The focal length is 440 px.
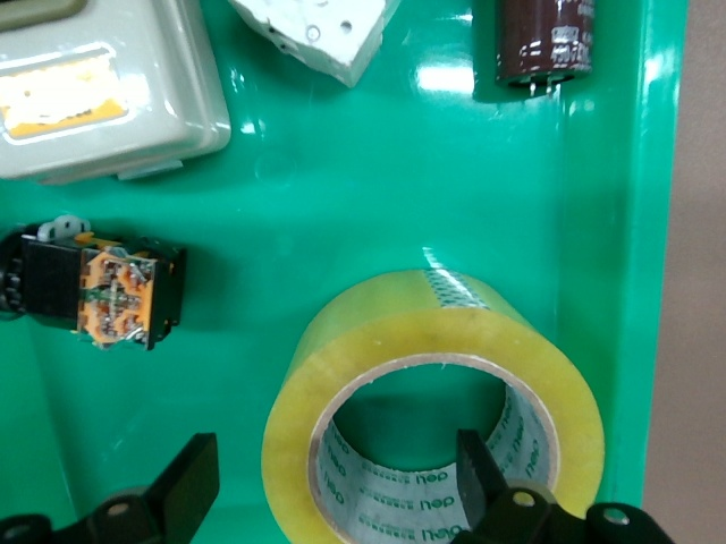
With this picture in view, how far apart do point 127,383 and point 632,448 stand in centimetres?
20.1

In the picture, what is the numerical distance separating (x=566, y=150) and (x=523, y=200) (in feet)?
0.077

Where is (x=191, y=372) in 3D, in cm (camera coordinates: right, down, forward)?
(-7.2, 3.9, 18.1)

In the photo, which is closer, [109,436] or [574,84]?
[574,84]

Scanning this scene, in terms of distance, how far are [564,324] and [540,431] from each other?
50mm

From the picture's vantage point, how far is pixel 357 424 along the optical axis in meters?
0.189

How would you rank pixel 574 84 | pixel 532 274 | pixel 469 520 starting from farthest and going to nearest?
pixel 532 274
pixel 574 84
pixel 469 520

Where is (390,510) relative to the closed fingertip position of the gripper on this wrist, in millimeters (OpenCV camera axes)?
(20, 30, 8)

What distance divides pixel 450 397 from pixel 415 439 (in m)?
0.025

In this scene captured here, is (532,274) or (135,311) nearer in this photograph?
(135,311)

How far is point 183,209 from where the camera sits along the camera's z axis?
16.4cm

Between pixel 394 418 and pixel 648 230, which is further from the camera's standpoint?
pixel 394 418

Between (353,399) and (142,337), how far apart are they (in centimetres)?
8.6

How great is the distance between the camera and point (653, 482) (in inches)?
7.83

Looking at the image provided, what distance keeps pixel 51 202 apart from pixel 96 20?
0.083 m

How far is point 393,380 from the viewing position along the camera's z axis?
0.184 m

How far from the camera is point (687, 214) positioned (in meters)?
0.170

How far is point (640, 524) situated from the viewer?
9.4 cm

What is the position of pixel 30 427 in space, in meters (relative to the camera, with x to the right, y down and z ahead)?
(-0.135, 0.060, 0.175)

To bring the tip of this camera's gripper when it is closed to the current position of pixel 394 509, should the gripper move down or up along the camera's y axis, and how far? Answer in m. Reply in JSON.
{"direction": "down", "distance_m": 0.030}

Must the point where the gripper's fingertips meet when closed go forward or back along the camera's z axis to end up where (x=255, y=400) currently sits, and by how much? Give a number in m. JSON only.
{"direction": "forward", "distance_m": 0.021}

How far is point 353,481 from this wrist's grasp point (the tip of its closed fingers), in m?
0.022

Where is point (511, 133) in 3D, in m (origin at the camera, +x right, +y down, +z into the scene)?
(0.053, -0.053, 0.160)

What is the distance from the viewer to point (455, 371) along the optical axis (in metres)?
0.183

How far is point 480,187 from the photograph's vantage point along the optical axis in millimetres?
165

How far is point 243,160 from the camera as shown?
160 millimetres

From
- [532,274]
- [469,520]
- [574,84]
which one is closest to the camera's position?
[469,520]
